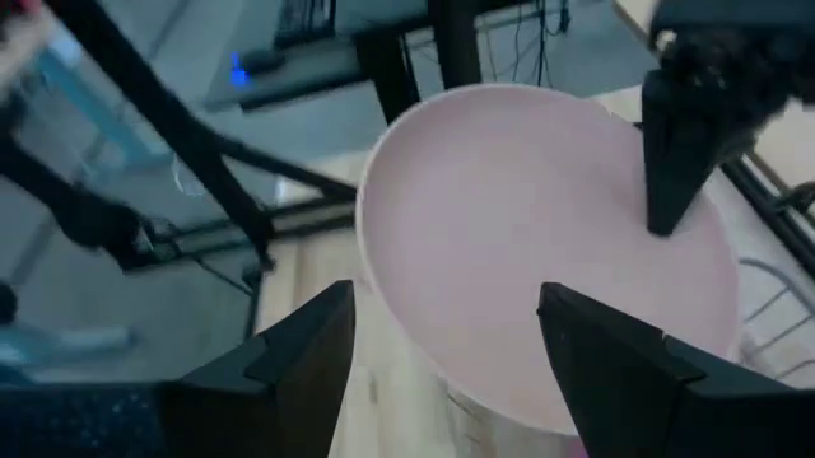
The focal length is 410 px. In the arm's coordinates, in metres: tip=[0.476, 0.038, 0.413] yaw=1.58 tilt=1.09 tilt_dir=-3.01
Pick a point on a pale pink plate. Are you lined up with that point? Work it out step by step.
Pale pink plate: pixel (535, 266)
Spot straight below the gripper: (480, 401)
Gap right in the image ≈ 0.037 m
Gap up in the image ≈ 0.081 m
Image right, in the arm's axes = (cos(yaw), sin(yaw)) = (cos(1.58), sin(1.58)) = (-0.009, 1.000)
Image up, in the arm's axes = (-sin(yaw), cos(yaw)) = (-1.000, -0.009)
Move = gap right * image right + gap up * image up = 0.037 * (-0.009, 1.000) + 0.081 * (-1.000, -0.009) = (-0.081, 0.036) m
Goal = tip + move = (0.476, 0.038) + (-0.081, 0.036) = (0.395, 0.074) m
Length of the move = sqrt((-0.081)^2 + 0.036^2) = 0.089 m
Lined up (within 0.02 m)? 0.089 >= 0.02, so no
